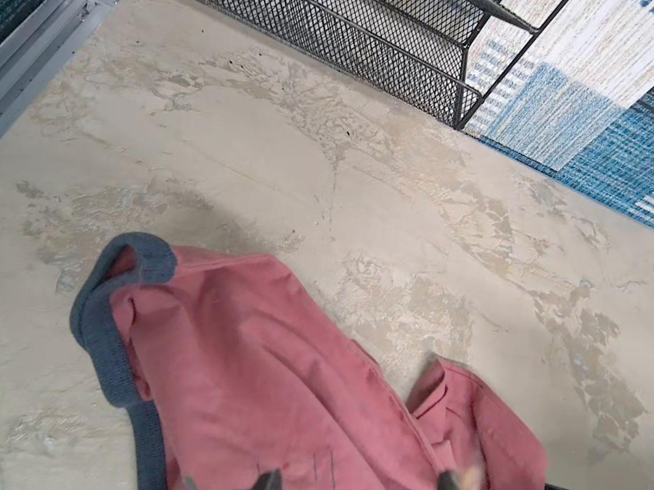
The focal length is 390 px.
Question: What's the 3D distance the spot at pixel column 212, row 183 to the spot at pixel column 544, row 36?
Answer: 386 mm

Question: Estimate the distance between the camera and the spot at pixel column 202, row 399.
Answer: 196 mm

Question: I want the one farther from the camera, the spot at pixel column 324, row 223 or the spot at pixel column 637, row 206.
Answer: the spot at pixel column 637, row 206

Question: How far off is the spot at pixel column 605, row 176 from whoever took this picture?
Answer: 540 mm

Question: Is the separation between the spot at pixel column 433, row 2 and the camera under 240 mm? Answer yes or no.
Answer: no

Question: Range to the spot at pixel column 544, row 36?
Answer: 427 mm

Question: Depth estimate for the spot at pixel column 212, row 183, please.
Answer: 366 mm

